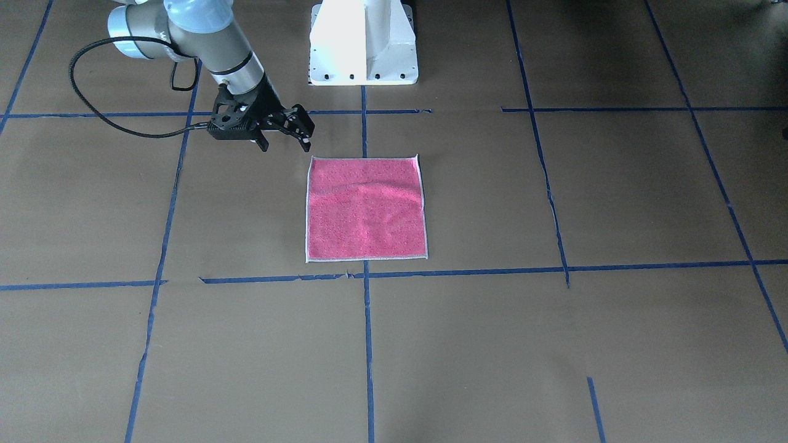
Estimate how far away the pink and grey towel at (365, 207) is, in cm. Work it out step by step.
Edges: (306, 209), (424, 205)
Real size ≈ 24.6 cm
Apparent size = √((424 − 306)² + (209 − 205)²) = 118 px
Focal length ≈ 420 px
Distance from the camera = focal length × real size ÷ apparent size = 420 × 24.6 ÷ 118 = 87.6 cm
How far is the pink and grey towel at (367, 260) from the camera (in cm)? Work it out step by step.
Edges: (306, 263), (428, 258)
Real size ≈ 24.3 cm
Apparent size = √((428 − 306)² + (263 − 258)²) = 122 px
Distance from the camera = focal length × real size ÷ apparent size = 420 × 24.3 ÷ 122 = 83.7 cm
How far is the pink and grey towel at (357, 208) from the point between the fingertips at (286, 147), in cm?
18.7
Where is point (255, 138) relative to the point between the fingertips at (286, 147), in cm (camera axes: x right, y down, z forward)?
-5.0, -1.2, -3.2
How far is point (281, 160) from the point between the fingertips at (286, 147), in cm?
9.9
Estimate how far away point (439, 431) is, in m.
0.726
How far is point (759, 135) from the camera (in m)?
1.021
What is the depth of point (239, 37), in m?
0.616
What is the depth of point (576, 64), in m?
1.083
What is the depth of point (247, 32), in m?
1.078
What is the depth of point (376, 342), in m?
0.781
